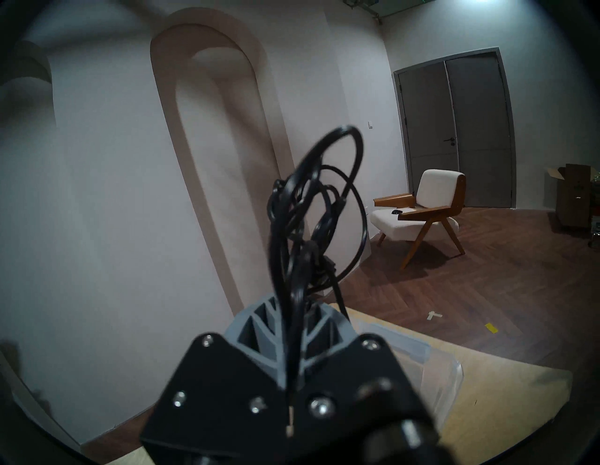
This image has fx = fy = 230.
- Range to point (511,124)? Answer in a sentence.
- Its depth is about 2.43 m.
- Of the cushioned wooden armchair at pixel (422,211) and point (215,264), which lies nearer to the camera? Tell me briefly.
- Looks like point (215,264).
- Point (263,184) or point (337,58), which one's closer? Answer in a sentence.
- Point (263,184) is the nearer one.
